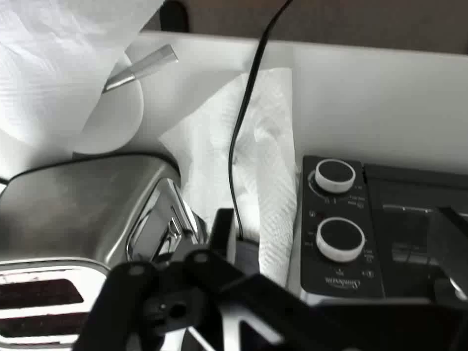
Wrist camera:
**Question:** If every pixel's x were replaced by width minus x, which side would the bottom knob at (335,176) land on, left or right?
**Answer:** left

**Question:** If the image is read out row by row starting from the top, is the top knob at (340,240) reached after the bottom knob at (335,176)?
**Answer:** yes

